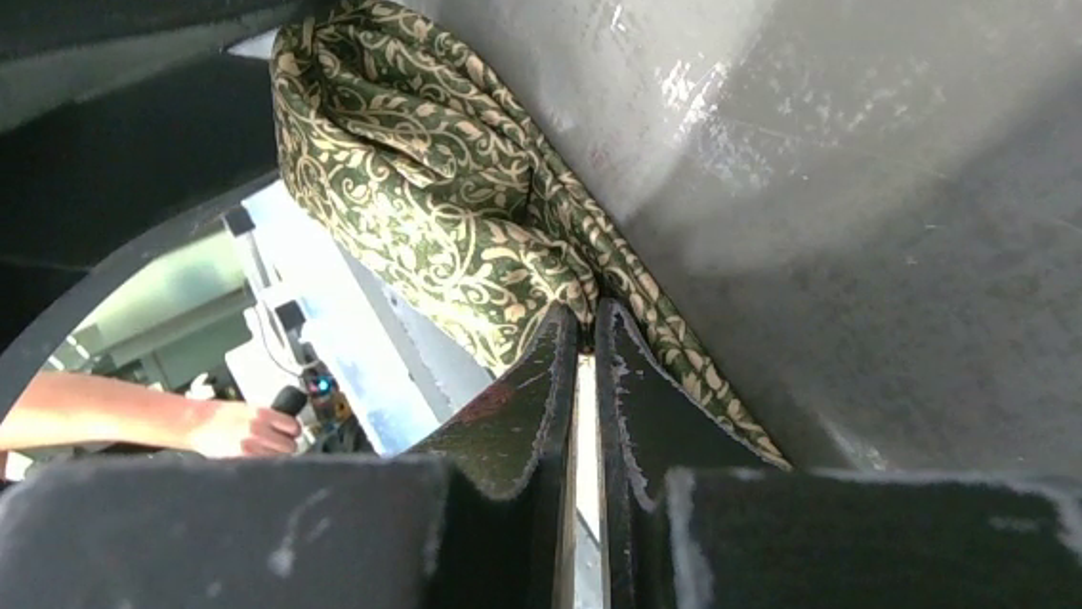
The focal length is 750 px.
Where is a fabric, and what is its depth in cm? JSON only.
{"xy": [420, 189], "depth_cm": 13.8}
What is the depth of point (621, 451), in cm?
7.9
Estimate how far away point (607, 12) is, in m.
0.113
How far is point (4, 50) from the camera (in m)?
0.104
